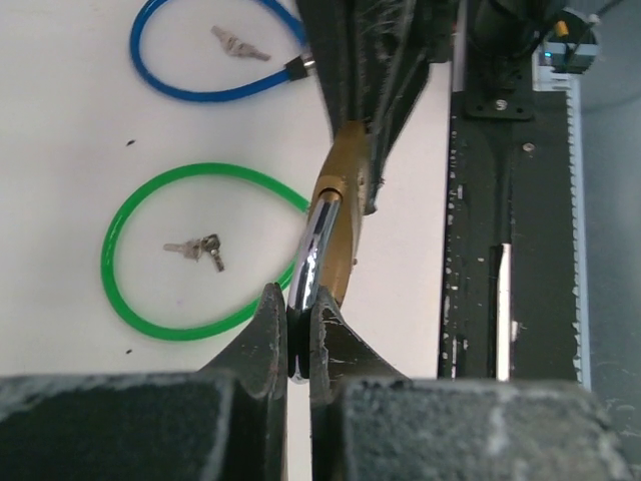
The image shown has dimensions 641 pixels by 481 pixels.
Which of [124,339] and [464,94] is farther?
[464,94]

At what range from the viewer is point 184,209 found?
460 millimetres

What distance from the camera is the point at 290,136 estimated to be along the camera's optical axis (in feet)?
1.554

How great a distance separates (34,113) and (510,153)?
548 millimetres

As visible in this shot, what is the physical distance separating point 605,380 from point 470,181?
0.218 m

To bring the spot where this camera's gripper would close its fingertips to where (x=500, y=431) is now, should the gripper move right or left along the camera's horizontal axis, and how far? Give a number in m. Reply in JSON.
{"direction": "right", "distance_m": 0.020}

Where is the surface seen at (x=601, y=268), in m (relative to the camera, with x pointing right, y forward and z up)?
(0.266, 0.413, -0.026)

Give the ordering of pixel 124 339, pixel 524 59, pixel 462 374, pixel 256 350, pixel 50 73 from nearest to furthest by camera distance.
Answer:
pixel 256 350 → pixel 462 374 → pixel 124 339 → pixel 524 59 → pixel 50 73

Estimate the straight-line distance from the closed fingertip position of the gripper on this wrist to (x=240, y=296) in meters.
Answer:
0.294

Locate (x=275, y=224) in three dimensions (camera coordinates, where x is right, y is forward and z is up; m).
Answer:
(-0.047, 0.448, 0.016)

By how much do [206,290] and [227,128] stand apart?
7.20 inches

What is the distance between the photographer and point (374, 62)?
172 mm

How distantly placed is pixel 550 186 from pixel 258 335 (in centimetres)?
42.4

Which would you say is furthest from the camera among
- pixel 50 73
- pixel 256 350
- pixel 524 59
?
pixel 50 73

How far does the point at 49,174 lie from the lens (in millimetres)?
483

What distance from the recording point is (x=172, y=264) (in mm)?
445

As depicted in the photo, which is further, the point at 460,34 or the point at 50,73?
the point at 50,73

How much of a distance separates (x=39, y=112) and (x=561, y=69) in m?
0.601

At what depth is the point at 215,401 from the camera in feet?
0.109

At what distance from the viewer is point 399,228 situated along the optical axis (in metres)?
0.439

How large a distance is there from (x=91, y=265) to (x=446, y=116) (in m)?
0.413

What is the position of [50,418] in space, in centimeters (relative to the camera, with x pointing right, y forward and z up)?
(-2.0, 3.2, -1.3)

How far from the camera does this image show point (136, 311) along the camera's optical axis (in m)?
0.434

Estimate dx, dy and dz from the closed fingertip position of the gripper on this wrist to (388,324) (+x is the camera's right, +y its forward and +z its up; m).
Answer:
(0.071, 0.266, -0.062)

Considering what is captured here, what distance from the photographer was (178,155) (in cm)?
47.7

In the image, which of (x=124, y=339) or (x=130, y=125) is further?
(x=130, y=125)

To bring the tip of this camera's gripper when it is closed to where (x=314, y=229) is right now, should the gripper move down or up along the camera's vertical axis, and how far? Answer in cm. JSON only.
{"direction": "up", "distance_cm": 2.2}
